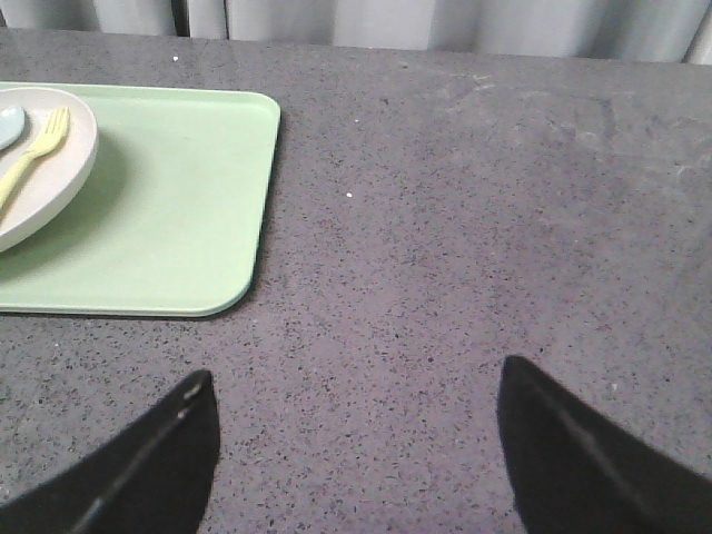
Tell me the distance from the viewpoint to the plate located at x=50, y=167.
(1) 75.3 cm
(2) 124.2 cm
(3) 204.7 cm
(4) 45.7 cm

(4)

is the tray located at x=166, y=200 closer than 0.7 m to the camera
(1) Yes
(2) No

(1)

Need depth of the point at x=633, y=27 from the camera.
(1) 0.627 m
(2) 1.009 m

(1)

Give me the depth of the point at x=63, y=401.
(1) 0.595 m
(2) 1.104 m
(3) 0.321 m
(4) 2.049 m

(3)

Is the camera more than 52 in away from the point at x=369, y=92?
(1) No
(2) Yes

(1)

